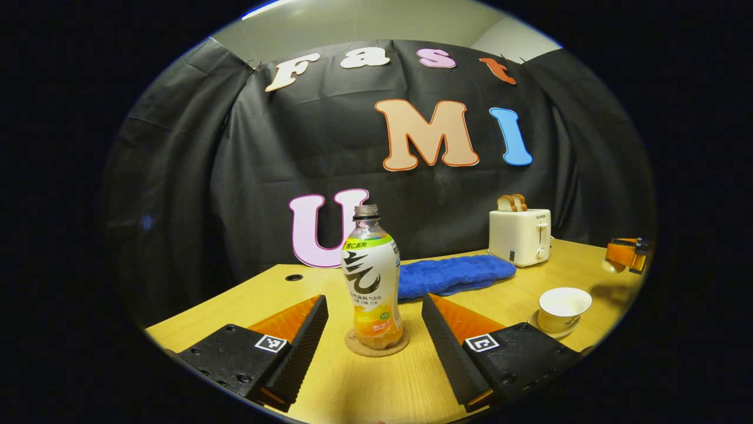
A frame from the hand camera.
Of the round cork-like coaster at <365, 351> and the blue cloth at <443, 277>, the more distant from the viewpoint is the blue cloth.
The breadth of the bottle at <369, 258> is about 5.5 centimeters.
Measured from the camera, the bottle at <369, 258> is 16.9 centimeters away.
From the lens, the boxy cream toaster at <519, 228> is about 40.6 centimeters away.
